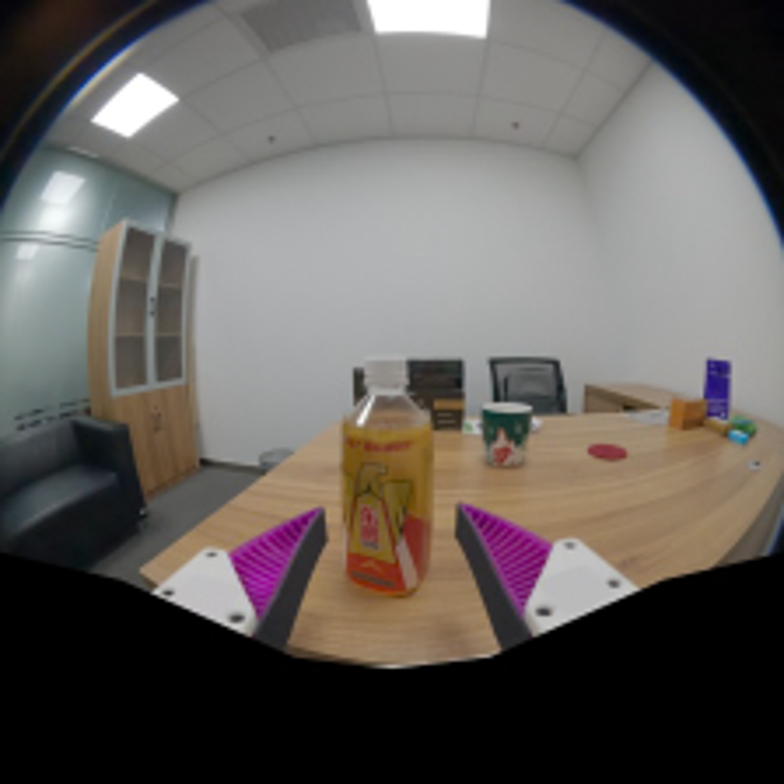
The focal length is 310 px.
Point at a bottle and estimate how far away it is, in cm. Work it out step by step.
Pixel: (386, 498)
Edges: (344, 479), (432, 479)
Span in the image = 432 - 344 = 88 px
Physical span ≈ 5.9 cm
Distance = focal length * physical span / span in the image = 310 * 5.9 / 88 = 20.8 cm
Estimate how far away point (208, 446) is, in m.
2.052
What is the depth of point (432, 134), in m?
1.598
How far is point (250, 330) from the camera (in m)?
1.904
